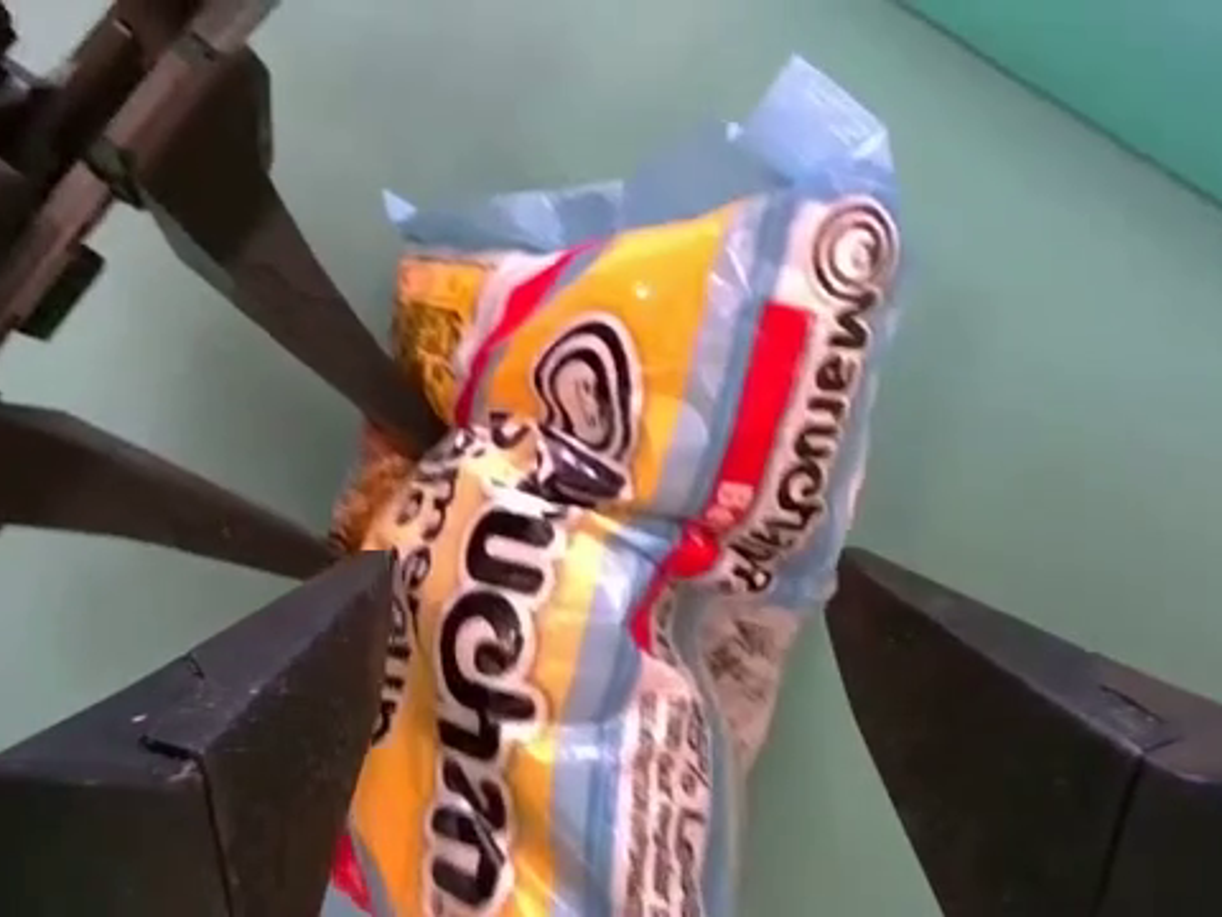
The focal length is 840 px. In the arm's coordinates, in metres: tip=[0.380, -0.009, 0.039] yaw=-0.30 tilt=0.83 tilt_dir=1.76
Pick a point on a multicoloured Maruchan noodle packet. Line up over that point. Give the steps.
Multicoloured Maruchan noodle packet: at (647, 317)
Spot straight below the gripper: (632, 602)
Error right in the image ≈ 0.009 m
Error up in the image ≈ 0.031 m
Image right, in the arm's axes = (cos(yaw), sin(yaw)) = (cos(-0.30), sin(-0.30)) = (0.955, -0.296)
Image up, in the arm's axes = (-sin(yaw), cos(yaw)) = (0.296, 0.955)
Move = error right · image right + error up · image up = 0.009 · (0.955, -0.296) + 0.031 · (0.296, 0.955) = (0.018, 0.027) m
New position = tip + move = (0.380, -0.009) + (0.018, 0.027) = (0.398, 0.018) m
Distance to move = √(0.018² + 0.027²) = 0.032 m
Lined up before the move (within 0.02 m)? 0.032 ≥ 0.02, so no
